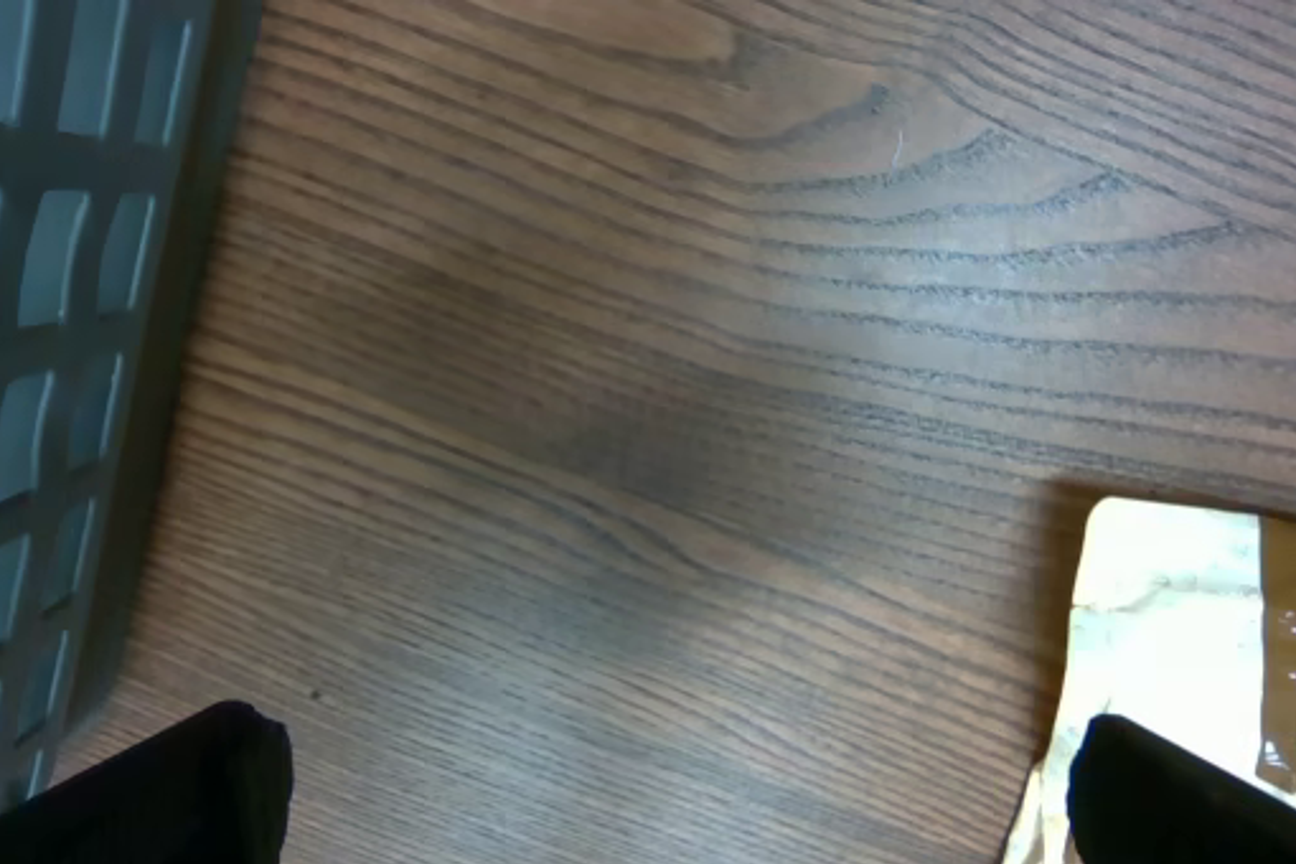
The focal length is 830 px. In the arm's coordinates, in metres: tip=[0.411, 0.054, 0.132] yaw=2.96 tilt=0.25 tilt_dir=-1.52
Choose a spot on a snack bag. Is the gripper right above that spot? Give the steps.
Snack bag: at (1274, 636)
Spot straight below the gripper: (698, 473)
Error right in the image ≈ 0.154 m
Error up in the image ≈ -0.038 m
Image right, in the arm's axes = (cos(yaw), sin(yaw)) = (cos(2.96), sin(2.96)) = (-0.984, 0.181)
Image up, in the arm's axes = (-sin(yaw), cos(yaw)) = (-0.181, -0.984)
Move = error right × image right + error up × image up = 0.154 × (-0.984, 0.181) + (-0.038) × (-0.181, -0.984) = (-0.145, 0.065) m
Target = tip + move = (0.411, 0.054) + (-0.145, 0.065) = (0.266, 0.119) m
Distance to move = √((-0.145)² + 0.065²) = 0.159 m
Lined up (within 0.02 m)? 0.159 ≥ 0.02, so no
